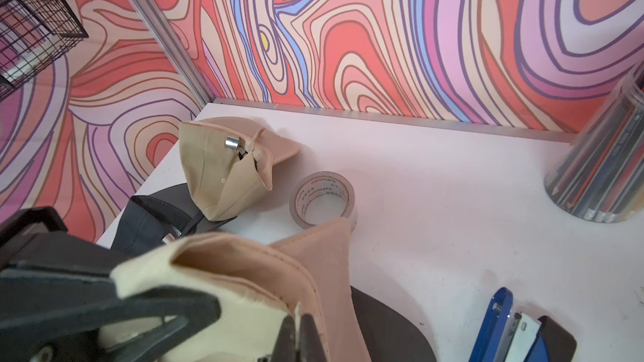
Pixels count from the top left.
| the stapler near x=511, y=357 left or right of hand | right |
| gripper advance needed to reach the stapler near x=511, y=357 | 3.3 inches |
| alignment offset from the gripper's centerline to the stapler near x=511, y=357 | 7.8 inches right, then 6.0 inches down |
